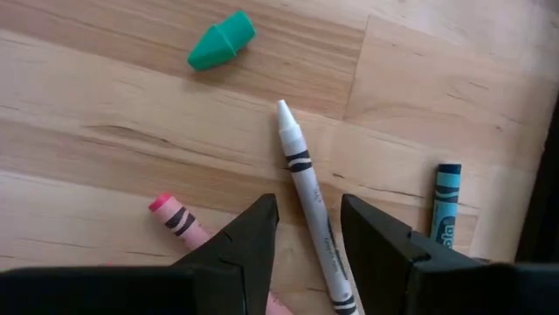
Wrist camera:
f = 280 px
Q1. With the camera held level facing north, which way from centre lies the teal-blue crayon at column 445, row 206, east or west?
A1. East

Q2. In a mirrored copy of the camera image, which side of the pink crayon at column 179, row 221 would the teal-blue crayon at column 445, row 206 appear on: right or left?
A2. Left

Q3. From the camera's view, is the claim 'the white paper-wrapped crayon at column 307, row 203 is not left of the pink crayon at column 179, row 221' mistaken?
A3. No

